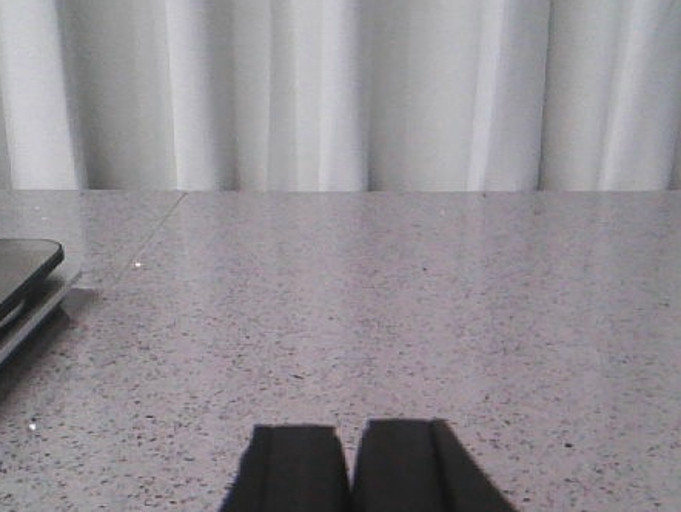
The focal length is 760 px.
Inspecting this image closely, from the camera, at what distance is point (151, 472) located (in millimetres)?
298

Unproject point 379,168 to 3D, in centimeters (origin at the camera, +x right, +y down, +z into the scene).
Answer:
(3.8, -8.5, 74.2)

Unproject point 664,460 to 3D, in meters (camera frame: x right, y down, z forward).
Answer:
(0.132, 0.083, 0.310)

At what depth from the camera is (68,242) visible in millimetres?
570

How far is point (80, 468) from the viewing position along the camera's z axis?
30.1 cm

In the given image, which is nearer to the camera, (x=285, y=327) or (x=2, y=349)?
(x=2, y=349)

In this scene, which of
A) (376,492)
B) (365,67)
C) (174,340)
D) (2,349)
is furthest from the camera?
(365,67)

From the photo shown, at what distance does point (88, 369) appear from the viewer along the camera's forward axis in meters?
0.38

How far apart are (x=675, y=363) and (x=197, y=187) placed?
18.50 inches

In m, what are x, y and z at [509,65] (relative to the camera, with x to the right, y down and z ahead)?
(0.153, -0.172, 0.696)

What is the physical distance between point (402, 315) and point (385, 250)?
0.393ft

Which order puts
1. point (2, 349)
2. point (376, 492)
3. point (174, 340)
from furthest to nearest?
point (174, 340) → point (2, 349) → point (376, 492)

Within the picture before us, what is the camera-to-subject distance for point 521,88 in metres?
0.71

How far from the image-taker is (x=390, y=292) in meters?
0.48

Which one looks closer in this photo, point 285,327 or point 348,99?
point 285,327

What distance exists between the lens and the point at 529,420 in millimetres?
339

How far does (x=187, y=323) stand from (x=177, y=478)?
0.15 meters

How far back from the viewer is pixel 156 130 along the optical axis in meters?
0.73

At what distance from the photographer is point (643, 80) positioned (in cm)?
70.3

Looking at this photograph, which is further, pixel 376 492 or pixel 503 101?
pixel 503 101

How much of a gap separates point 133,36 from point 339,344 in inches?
16.99

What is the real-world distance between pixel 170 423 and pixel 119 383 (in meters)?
0.05

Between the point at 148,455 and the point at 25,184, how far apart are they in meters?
0.50
